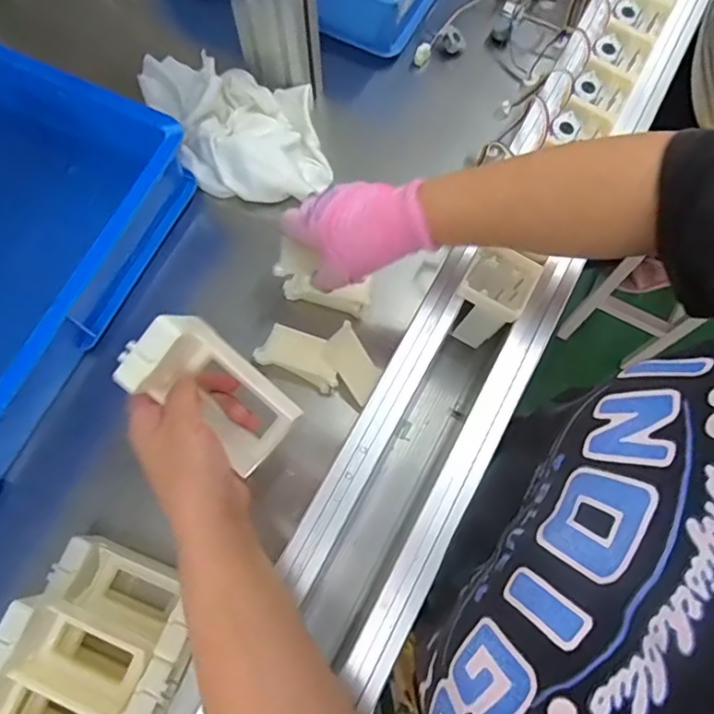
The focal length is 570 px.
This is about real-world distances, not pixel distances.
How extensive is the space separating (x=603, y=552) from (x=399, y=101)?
64.6 cm

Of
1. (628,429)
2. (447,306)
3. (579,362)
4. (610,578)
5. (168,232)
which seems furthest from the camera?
(579,362)

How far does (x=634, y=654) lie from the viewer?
212 millimetres

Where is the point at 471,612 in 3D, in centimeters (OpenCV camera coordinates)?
(5.6, 12.5, 27.7)

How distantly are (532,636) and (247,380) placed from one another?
8.23 inches

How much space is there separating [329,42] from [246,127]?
174 millimetres

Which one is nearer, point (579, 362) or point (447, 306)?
point (447, 306)

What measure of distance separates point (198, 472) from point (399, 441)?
258 millimetres

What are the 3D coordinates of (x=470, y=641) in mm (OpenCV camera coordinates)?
(53, 132, 263)

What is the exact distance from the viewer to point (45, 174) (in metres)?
0.677

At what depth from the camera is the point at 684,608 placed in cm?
20.8

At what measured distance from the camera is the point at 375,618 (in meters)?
0.389

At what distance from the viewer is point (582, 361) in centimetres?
144.3

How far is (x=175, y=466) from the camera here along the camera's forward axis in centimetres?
31.8

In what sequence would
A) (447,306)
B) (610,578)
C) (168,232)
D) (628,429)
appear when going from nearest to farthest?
(610,578), (628,429), (447,306), (168,232)

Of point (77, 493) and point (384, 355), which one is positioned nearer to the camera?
point (77, 493)

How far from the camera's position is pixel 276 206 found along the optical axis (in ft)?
2.124

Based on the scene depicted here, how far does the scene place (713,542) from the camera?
0.217 metres

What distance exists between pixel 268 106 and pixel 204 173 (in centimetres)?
10.8

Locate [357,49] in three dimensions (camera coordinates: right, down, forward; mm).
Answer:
(1, -380, 698)

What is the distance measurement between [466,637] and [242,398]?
205mm

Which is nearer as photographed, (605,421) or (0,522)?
(605,421)

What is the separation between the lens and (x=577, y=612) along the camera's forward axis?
23.6 cm
